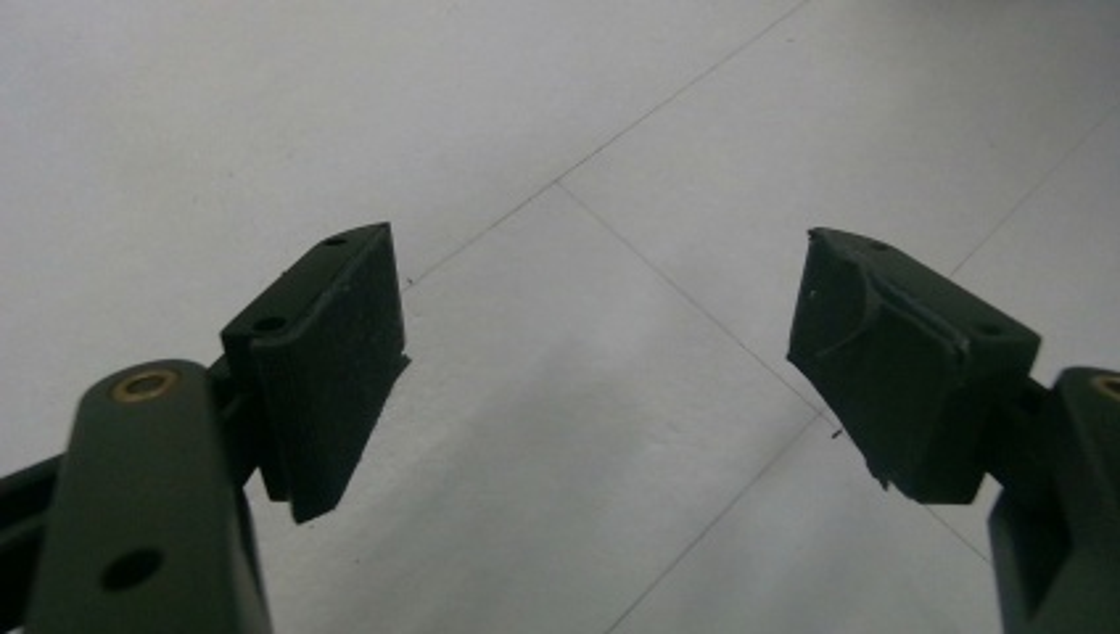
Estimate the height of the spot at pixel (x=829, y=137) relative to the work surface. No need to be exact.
0 cm
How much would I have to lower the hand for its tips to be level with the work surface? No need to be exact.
4 cm
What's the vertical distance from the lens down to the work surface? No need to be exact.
13 cm
